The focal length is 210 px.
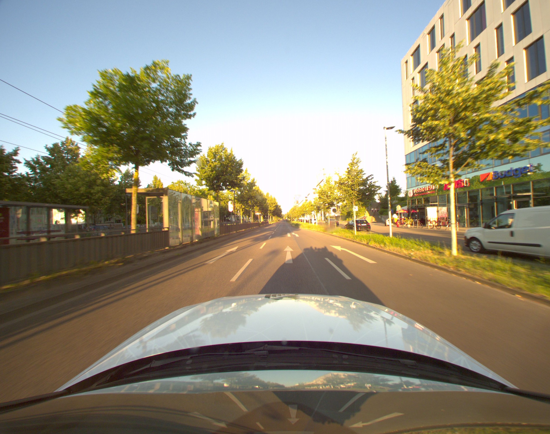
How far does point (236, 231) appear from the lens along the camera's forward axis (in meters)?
22.3

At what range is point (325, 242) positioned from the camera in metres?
13.9

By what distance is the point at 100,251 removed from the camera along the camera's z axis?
5.76 m

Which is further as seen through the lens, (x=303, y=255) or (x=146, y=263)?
(x=303, y=255)

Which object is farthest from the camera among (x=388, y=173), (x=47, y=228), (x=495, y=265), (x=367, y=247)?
(x=47, y=228)

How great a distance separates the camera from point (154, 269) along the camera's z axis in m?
6.66

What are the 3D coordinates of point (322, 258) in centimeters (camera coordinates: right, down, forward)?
(173, 168, 825)

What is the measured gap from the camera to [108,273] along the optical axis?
5.59 meters

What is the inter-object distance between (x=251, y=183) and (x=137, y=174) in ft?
63.6

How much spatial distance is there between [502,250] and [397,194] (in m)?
53.2

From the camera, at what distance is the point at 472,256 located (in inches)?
285

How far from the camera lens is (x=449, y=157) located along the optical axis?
7441 millimetres

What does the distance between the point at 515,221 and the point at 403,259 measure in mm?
3821

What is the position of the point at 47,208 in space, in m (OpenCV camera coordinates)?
(-17.11, -0.51, 15.23)

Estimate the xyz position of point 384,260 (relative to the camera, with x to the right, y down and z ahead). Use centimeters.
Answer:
(391, 164, 762)

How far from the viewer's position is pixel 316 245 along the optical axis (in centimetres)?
1243

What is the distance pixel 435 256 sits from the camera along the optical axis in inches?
286

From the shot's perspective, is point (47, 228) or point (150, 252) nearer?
point (150, 252)

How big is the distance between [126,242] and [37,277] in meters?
2.50

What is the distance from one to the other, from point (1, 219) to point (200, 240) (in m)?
12.3

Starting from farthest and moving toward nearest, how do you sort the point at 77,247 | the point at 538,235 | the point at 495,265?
1. the point at 538,235
2. the point at 495,265
3. the point at 77,247

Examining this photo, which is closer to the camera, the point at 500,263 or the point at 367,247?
the point at 500,263

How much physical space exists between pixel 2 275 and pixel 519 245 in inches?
534
